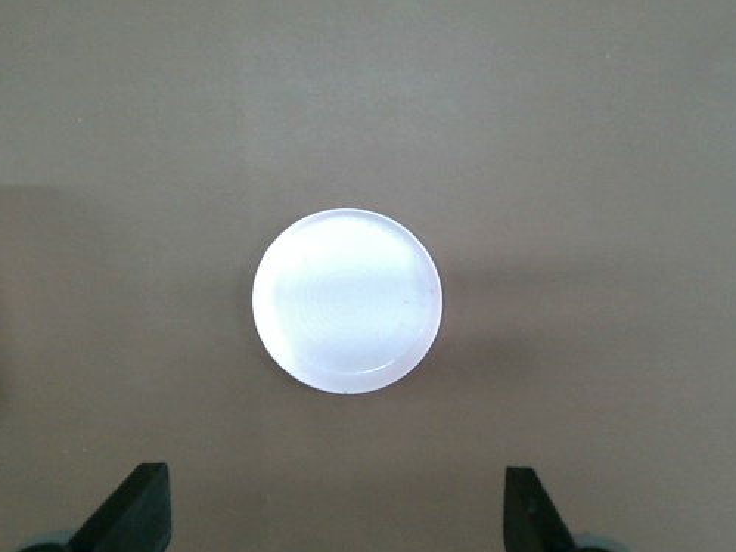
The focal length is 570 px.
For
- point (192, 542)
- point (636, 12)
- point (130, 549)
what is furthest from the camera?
point (192, 542)

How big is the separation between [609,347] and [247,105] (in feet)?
1.425

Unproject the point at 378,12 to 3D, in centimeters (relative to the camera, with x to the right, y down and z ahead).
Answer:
(1.0, -24.6, 52.9)

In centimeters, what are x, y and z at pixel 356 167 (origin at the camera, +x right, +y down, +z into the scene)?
(-1.1, -10.5, 55.4)

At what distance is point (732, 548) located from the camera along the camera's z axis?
24.05 inches

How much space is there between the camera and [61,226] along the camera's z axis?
570mm

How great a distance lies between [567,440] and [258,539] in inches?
13.73

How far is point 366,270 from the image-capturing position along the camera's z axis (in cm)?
56.8

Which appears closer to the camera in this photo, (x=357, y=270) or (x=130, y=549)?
(x=130, y=549)

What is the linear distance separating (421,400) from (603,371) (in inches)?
7.52

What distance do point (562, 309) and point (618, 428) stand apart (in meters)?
0.145

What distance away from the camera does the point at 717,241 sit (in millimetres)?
557

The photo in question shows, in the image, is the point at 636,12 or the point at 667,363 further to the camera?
the point at 667,363

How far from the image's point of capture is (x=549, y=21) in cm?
52.6

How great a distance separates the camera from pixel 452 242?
56.4 cm

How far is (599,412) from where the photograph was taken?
0.590 meters

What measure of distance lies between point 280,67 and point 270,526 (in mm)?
476

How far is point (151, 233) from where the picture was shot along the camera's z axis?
57.0 centimetres

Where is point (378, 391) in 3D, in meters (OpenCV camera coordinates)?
(0.011, 0.120, 0.592)

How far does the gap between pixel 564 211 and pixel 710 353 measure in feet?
0.706

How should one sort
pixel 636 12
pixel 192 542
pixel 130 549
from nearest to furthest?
pixel 130 549 < pixel 636 12 < pixel 192 542

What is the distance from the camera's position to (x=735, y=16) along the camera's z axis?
20.50 inches

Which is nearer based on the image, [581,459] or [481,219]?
[481,219]
